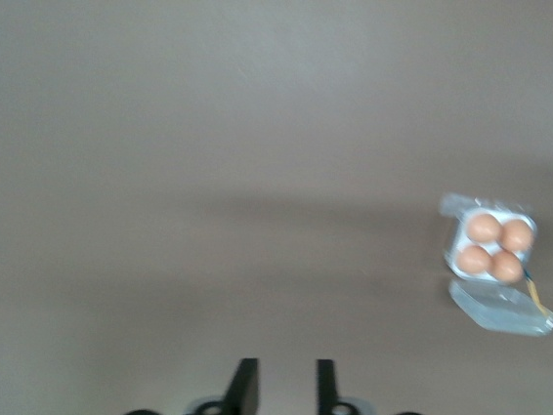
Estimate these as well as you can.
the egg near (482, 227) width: 44 mm
